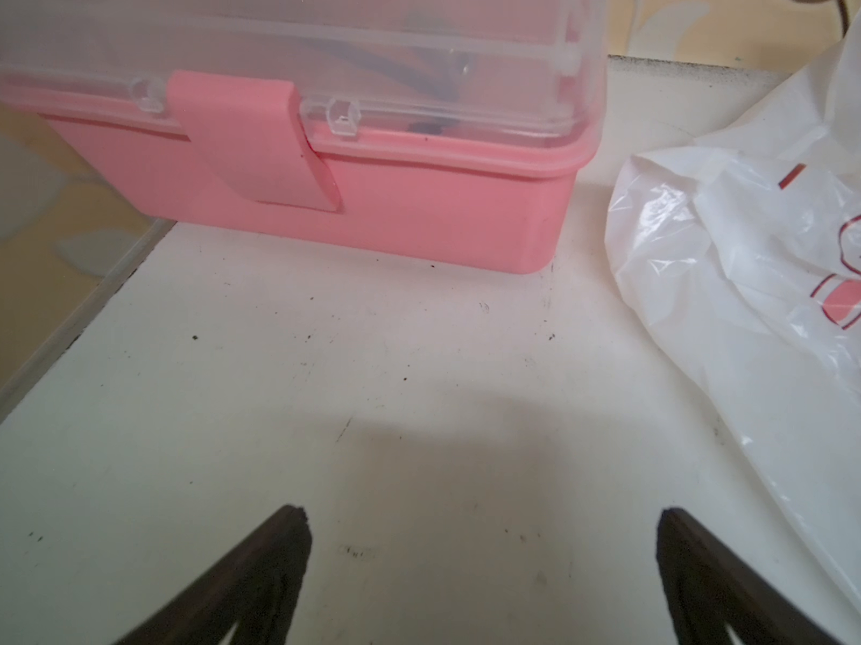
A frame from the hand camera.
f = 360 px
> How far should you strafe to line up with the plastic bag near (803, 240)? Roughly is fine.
right: 6 in
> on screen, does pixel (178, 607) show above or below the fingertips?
below
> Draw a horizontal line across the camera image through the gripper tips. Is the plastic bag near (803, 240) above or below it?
above
